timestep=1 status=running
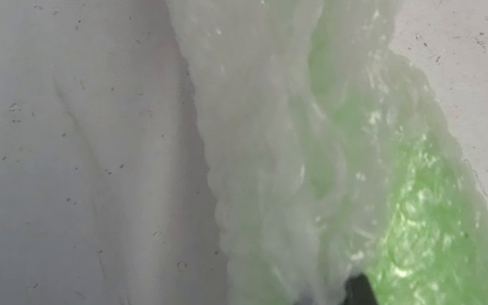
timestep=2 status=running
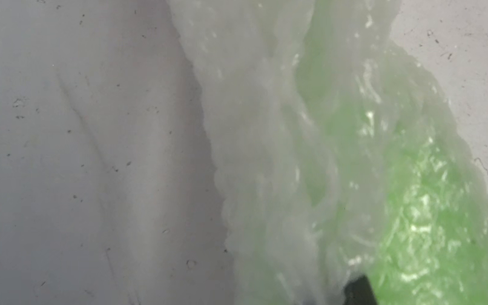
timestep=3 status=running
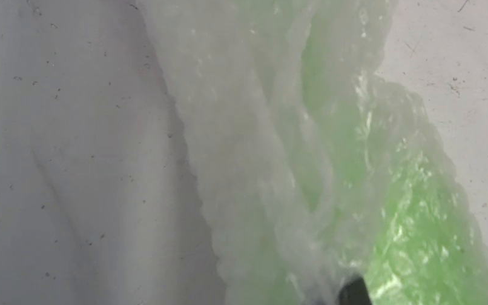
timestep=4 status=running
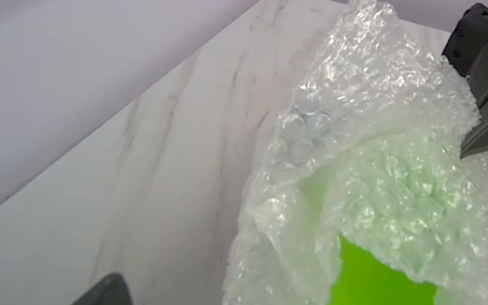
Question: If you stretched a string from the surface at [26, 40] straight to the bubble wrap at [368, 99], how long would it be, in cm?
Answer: 54.7 cm

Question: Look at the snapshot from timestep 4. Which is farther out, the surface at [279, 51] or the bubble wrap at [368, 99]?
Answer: The surface at [279, 51]

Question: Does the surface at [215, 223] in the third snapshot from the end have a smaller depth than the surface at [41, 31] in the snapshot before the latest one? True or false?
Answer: True

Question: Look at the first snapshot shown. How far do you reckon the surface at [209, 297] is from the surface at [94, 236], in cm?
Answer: 5.9 cm

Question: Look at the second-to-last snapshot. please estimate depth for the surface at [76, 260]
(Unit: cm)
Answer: 21.8 cm

